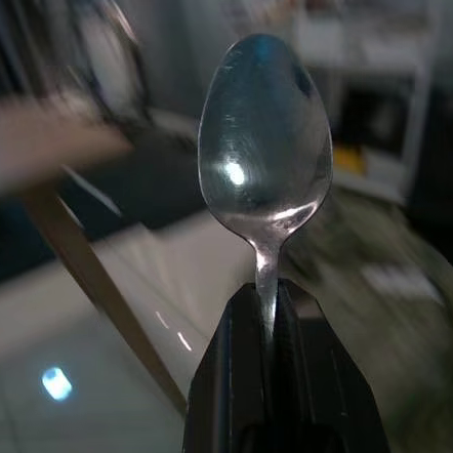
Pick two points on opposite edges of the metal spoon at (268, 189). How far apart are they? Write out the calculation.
Physical size ≈ 3.8 cm
Edge pixels: (201, 189), (328, 189)
Size in the image = 328 − 201 = 127 px
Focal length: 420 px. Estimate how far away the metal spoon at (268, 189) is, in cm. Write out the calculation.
Distance = focal length × physical size ÷ size in the image = 420 × 3.8 ÷ 127 = 12.6 cm
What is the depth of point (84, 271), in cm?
79.8
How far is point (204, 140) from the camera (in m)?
0.132
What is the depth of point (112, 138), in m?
0.704
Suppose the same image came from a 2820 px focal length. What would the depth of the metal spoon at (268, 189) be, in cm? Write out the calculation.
Distance = focal length × physical size ÷ size in the image = 2820 × 3.8 ÷ 127 = 84.4 cm
